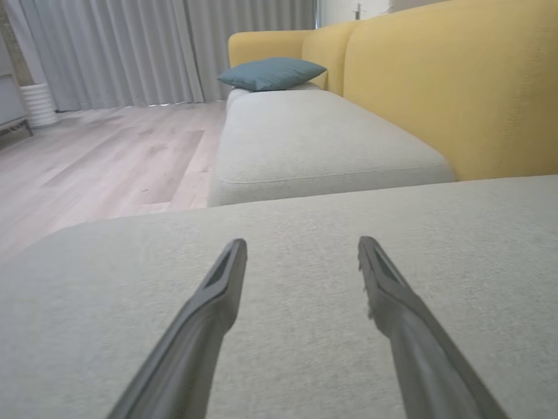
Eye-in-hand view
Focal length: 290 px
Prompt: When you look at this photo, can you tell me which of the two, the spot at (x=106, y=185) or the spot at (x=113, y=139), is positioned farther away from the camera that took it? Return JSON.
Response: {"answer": "spot at (x=113, y=139)"}

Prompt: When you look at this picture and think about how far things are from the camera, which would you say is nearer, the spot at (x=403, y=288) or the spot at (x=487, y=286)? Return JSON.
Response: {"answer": "spot at (x=403, y=288)"}

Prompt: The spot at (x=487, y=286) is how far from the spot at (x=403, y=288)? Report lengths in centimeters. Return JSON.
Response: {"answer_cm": 22}

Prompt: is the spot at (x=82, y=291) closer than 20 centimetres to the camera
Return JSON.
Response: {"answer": false}

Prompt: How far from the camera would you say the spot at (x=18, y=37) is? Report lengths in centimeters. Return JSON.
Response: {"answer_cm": 278}

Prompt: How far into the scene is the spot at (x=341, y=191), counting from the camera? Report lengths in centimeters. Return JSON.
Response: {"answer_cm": 59}

